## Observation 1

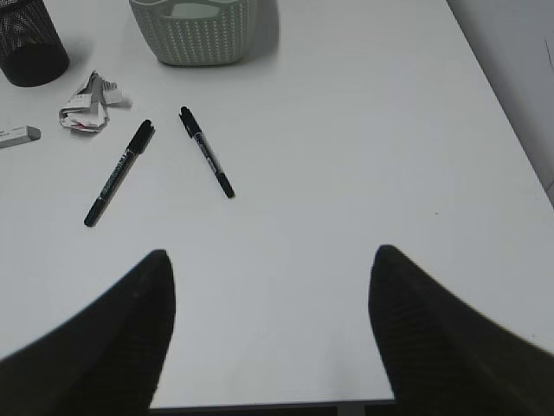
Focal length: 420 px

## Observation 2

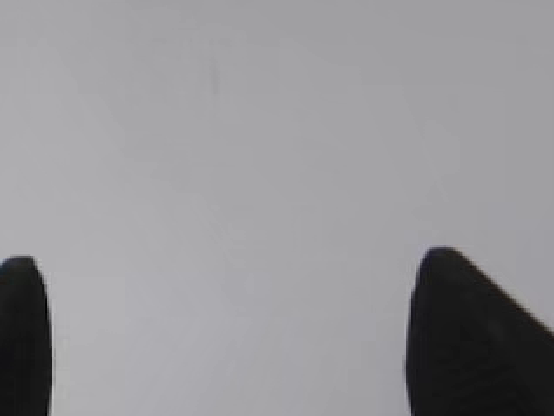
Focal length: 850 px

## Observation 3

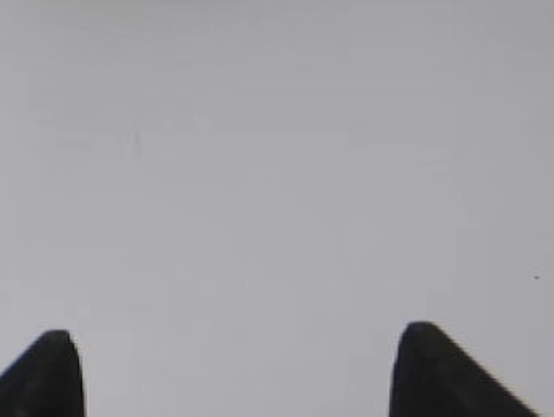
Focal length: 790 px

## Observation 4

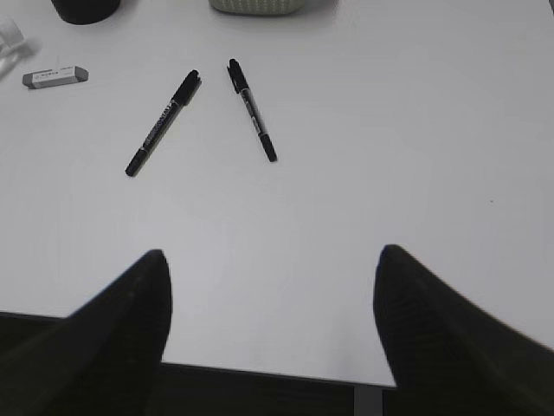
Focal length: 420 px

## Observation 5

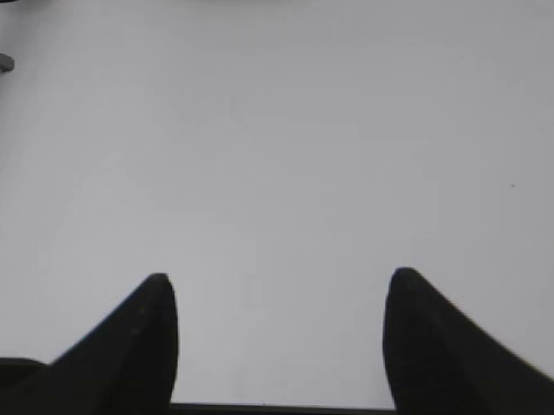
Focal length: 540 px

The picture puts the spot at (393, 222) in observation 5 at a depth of 38.0 centimetres.
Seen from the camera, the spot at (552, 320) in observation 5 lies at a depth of 33.9 centimetres.
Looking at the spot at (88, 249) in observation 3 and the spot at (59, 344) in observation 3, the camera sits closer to the spot at (59, 344) in observation 3.
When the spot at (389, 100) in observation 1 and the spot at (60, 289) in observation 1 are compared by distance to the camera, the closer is the spot at (60, 289) in observation 1.
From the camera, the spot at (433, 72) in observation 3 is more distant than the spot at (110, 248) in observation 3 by 8.8 centimetres.
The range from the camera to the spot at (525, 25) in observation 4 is 48.1 centimetres.
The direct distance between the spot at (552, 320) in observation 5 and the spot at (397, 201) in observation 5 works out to 12.4 centimetres.
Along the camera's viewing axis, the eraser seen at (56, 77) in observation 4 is 44.6 centimetres out.
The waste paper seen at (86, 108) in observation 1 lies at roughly 46.3 centimetres from the camera.
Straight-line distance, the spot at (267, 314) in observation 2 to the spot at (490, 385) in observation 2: 28.1 centimetres.
